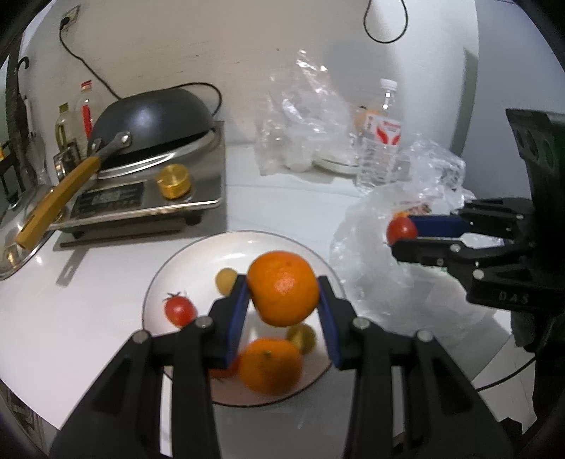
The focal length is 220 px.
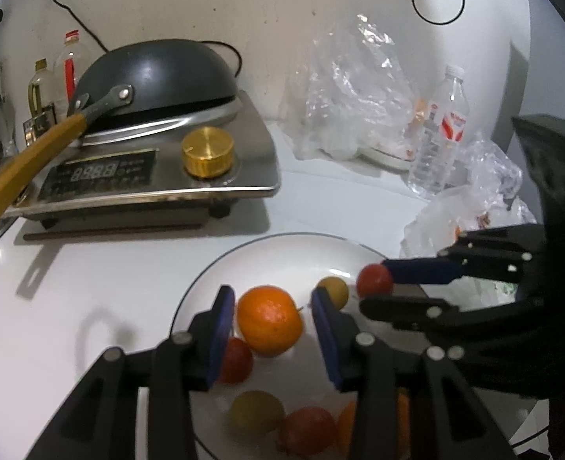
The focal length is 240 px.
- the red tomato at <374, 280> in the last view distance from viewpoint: 13.9 centimeters
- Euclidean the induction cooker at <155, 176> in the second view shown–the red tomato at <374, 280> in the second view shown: 17.4 centimeters
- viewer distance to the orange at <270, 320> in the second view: 11.5 centimeters
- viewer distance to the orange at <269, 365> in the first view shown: 11.4 centimeters
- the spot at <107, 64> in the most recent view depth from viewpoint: 19.9 centimeters
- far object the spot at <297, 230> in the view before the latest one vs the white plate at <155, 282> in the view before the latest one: the spot at <297, 230> in the view before the latest one
